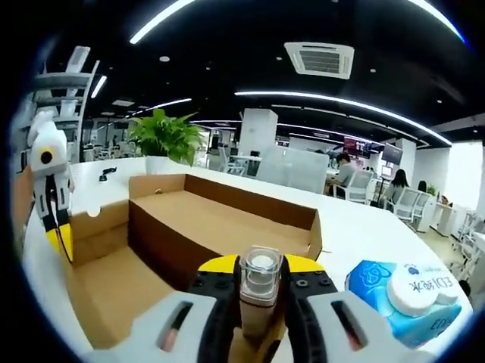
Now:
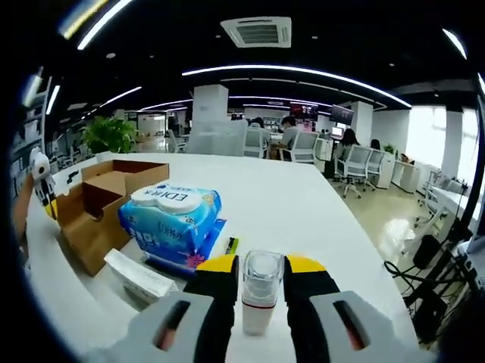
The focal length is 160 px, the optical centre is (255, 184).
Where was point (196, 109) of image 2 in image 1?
[245, 131]
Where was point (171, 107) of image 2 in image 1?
[217, 125]
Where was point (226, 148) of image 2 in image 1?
[303, 182]
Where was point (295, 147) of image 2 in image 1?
[350, 185]
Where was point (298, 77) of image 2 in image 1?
[350, 111]
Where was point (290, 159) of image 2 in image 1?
[344, 198]
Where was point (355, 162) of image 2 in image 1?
[403, 204]
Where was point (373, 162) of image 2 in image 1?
[419, 205]
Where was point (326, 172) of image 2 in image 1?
hidden
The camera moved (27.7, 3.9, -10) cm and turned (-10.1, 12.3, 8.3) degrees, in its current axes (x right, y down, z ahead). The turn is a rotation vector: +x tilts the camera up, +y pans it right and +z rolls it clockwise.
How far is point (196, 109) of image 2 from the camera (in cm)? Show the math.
In image 1: (245, 131)
Lens distortion: too large to triangulate
Depth by eye ≈ 488.6 cm
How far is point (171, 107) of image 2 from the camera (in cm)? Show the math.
In image 1: (217, 125)
Lens distortion: too large to triangulate
Depth by eye ≈ 466.6 cm
